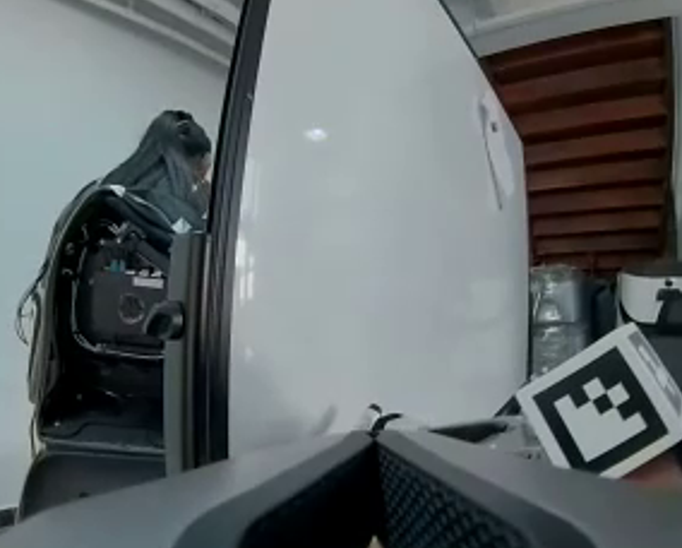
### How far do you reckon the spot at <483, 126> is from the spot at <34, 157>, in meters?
Roughly 1.827 m in a straight line.

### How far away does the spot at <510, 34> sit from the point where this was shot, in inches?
About 64.4 in.

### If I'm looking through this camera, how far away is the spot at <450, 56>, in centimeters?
Its depth is about 62.4 cm.

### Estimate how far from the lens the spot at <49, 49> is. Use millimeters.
Looks like 1282 mm.

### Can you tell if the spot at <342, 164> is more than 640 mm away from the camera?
no

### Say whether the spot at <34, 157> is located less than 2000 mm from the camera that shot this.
yes

